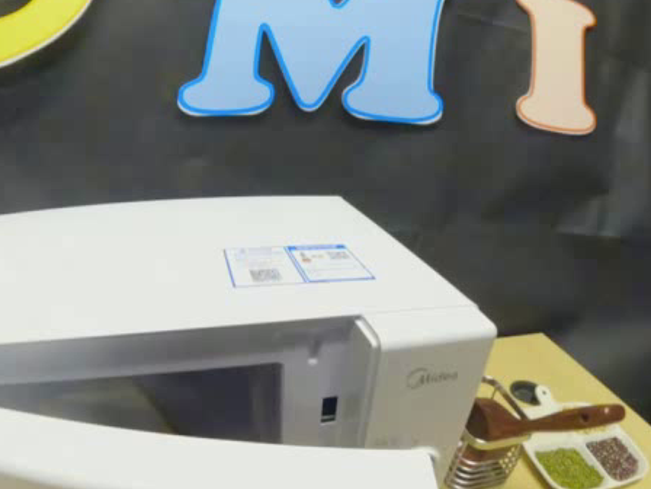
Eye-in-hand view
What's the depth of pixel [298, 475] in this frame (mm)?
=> 135 millimeters
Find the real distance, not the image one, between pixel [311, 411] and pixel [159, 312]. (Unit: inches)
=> 4.8 inches
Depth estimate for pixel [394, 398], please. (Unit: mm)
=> 253 millimeters
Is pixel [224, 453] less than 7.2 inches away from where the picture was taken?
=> yep
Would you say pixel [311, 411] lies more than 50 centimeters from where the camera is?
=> nope
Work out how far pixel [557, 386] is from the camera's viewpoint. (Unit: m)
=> 0.611 meters
